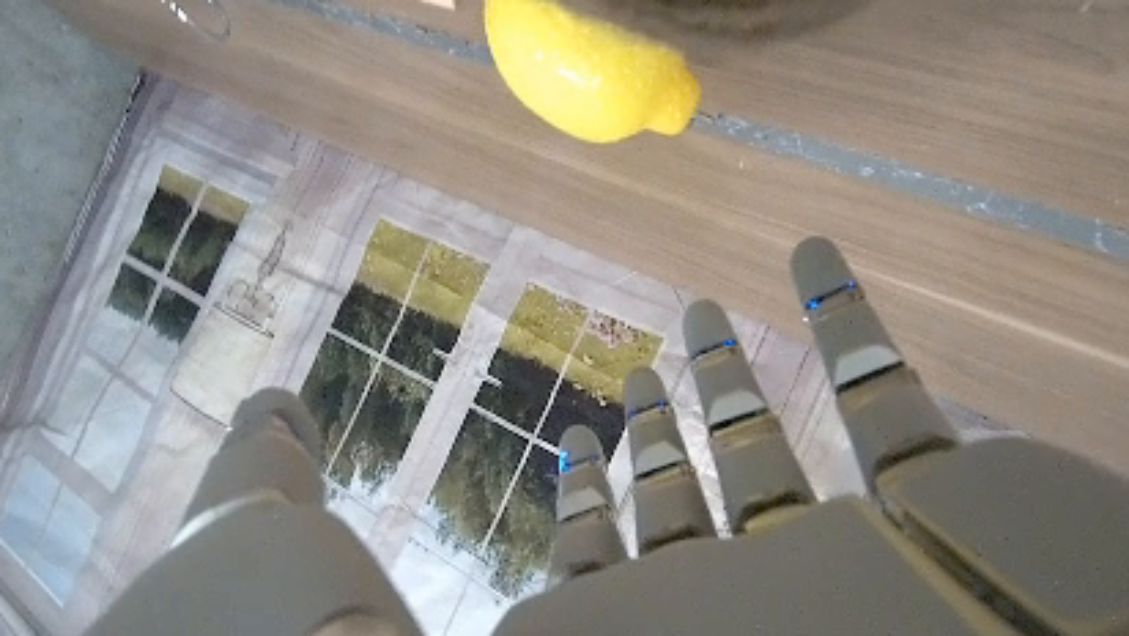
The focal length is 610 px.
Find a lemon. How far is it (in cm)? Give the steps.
Position in the image: (604, 83)
Opposite edges: (486, 32), (687, 120)
Apparent span = sqrt((687 - 486)**2 + (120 - 32)**2) = 219 px
Physical span ~ 7.9 cm
Depth = focal length * physical span / apparent span = 610 * 7.9 / 219 = 22.0 cm
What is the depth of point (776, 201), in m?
0.33
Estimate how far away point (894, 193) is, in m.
0.27
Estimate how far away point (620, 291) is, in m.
0.57
